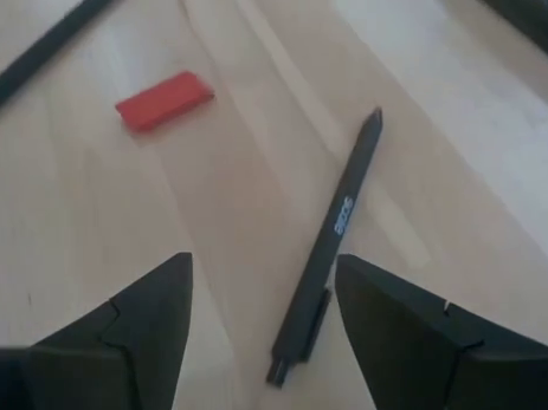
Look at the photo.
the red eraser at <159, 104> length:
1.8 in
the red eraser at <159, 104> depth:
7.8 in
